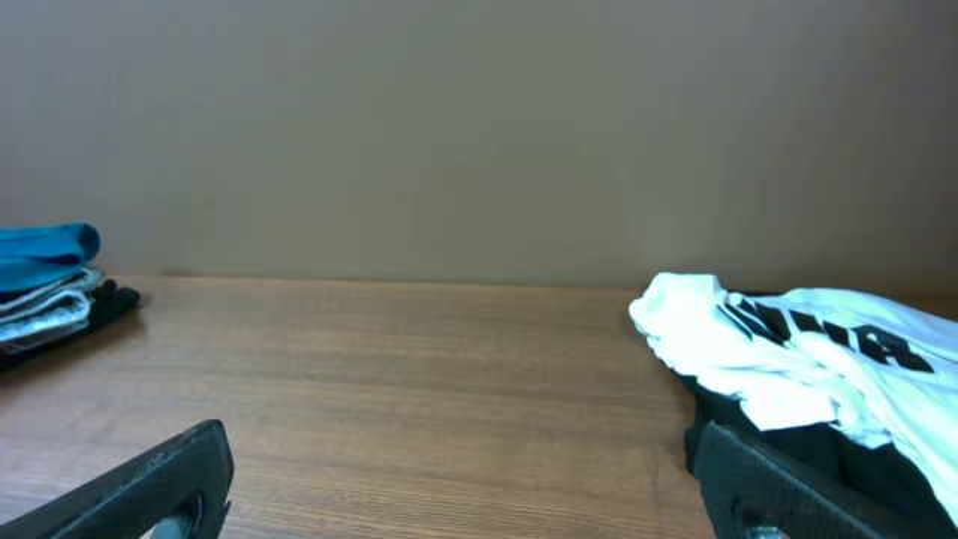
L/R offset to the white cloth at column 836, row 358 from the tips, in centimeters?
29.0 centimeters right

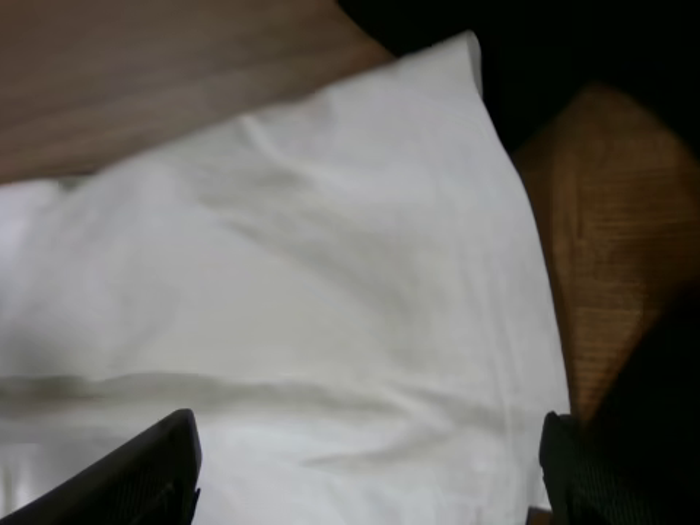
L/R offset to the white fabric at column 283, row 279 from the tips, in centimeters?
4.4 centimeters left

